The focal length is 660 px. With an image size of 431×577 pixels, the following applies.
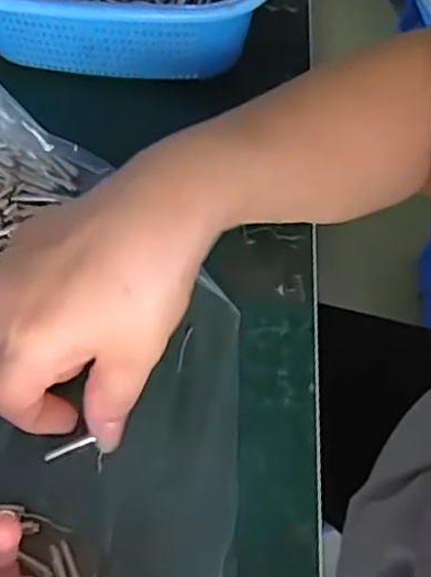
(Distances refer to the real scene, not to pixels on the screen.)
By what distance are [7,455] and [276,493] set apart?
0.426 feet

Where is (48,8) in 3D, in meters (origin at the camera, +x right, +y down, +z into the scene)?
(-0.091, -0.153, 0.349)

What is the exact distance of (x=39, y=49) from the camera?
15.75 inches

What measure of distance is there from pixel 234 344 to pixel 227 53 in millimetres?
173

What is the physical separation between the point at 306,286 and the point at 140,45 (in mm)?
173

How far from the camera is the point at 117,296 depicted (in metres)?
0.256

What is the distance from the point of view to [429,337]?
24.14 inches

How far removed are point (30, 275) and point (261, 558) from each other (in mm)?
159

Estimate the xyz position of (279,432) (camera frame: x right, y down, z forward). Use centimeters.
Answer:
(3.0, 6.8, 32.1)

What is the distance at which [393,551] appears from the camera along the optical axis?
0.407m

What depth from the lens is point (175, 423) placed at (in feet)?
1.066

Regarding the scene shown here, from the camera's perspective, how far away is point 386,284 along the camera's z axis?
46.91 inches

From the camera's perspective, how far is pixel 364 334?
24.29 inches

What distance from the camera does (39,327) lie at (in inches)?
9.93

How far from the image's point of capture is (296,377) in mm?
333

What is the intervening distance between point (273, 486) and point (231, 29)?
0.785 feet

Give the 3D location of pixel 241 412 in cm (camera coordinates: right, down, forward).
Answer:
(1.2, 6.0, 32.6)
